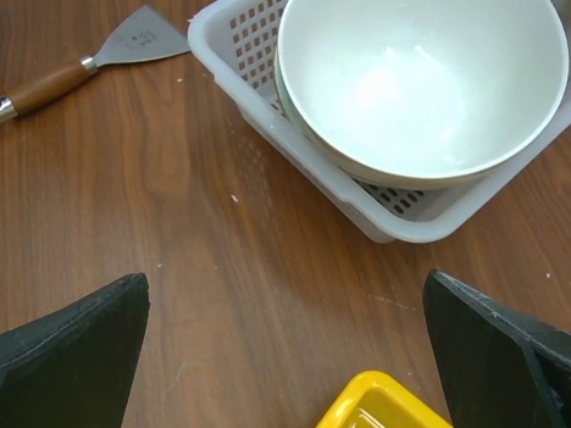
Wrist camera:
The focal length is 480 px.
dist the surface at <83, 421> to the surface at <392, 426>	27.9 cm
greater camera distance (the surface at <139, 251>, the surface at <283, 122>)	The surface at <139, 251>
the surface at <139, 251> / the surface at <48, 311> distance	8.4 cm
